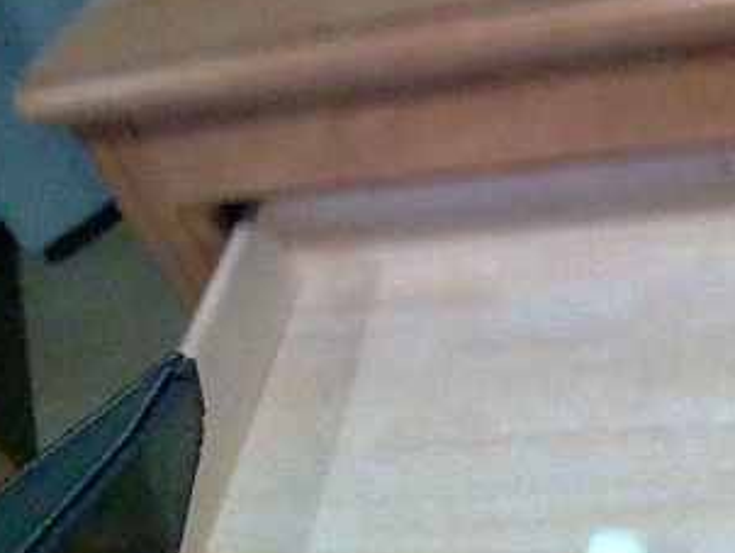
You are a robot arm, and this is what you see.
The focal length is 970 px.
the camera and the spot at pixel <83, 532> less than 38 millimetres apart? no
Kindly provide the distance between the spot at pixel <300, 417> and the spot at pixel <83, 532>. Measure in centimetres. 40.7 centimetres
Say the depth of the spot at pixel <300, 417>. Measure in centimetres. 48.8 centimetres
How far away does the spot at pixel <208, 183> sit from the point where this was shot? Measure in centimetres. 51.8 centimetres
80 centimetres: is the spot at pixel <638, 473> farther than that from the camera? no
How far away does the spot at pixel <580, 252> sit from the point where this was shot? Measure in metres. 0.493 metres
